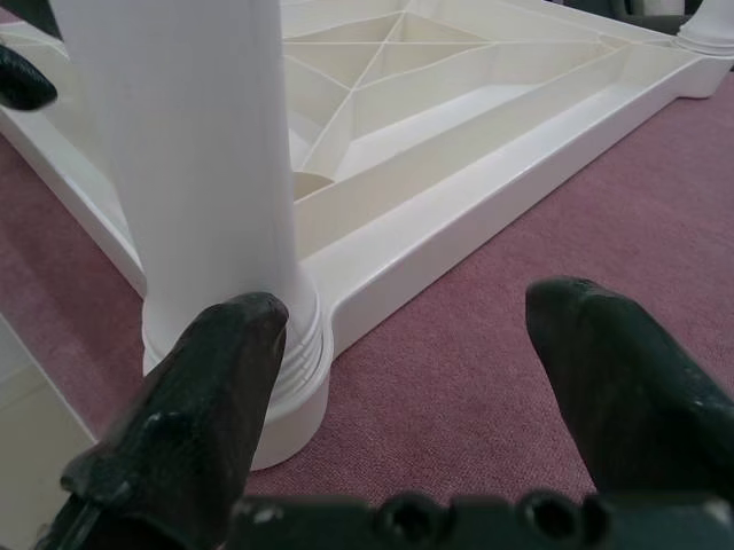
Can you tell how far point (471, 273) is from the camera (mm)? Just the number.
197
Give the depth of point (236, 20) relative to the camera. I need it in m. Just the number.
0.069
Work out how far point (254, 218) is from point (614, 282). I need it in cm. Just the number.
17.1
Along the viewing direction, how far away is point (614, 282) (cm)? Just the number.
20.1
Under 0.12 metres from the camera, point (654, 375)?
yes
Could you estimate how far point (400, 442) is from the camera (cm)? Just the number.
14.7
